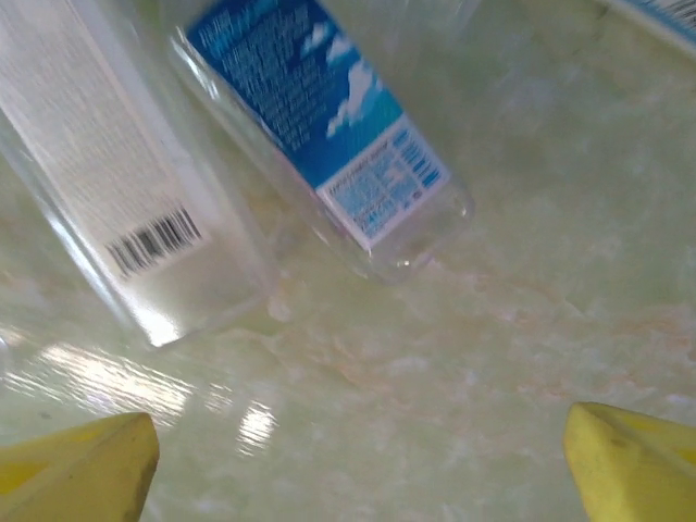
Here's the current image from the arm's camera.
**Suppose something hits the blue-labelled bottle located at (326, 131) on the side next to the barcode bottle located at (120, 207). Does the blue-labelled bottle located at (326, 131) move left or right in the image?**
Right

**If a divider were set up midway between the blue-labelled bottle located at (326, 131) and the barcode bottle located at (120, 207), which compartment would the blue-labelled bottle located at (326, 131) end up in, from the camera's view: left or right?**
Right

